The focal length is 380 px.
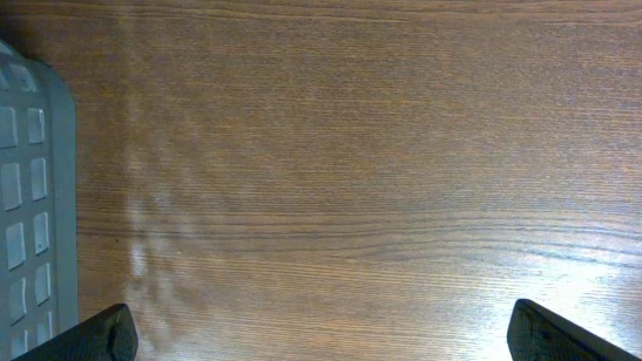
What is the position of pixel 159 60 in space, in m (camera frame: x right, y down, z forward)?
(-0.118, -0.088, 0.280)

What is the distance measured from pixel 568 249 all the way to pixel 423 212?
4.31 inches

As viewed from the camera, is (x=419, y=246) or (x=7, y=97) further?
(x=419, y=246)

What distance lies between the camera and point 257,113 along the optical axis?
279mm

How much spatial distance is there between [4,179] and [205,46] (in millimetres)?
150

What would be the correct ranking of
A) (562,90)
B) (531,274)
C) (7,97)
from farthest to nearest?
1. (531,274)
2. (562,90)
3. (7,97)

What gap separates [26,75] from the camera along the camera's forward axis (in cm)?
24.7

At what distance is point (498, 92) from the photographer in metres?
0.261

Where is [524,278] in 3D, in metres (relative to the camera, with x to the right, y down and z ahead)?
(0.152, 0.073, 0.280)

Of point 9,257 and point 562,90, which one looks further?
point 562,90

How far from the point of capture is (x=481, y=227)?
277 mm

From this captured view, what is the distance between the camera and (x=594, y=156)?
262 mm

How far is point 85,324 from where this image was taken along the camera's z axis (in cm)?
7.9

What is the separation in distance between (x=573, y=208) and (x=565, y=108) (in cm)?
7.1

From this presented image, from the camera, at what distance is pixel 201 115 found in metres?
0.283

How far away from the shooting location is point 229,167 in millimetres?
288

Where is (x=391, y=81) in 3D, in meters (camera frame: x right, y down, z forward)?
(0.049, -0.069, 0.267)

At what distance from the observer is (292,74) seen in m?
0.272

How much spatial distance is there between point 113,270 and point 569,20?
0.384m

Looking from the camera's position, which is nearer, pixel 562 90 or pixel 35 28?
pixel 562 90

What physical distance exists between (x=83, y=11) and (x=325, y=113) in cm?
19.1

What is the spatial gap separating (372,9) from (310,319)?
0.235m

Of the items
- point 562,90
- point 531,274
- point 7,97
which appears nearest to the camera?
point 7,97
